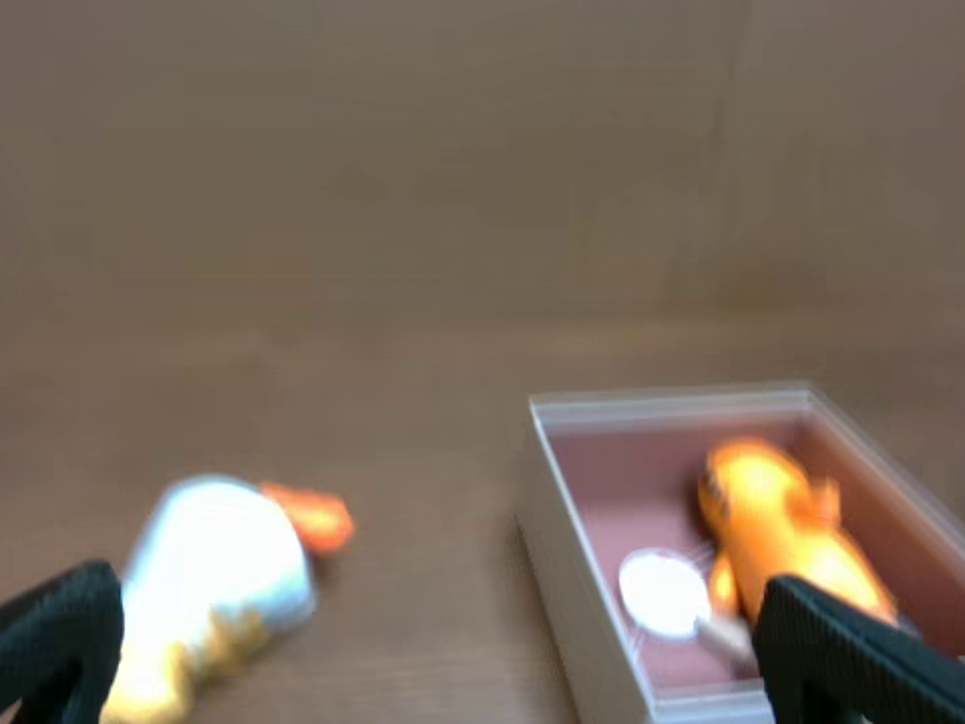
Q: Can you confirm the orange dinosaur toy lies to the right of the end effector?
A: yes
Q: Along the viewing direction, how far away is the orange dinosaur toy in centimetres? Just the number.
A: 37.1
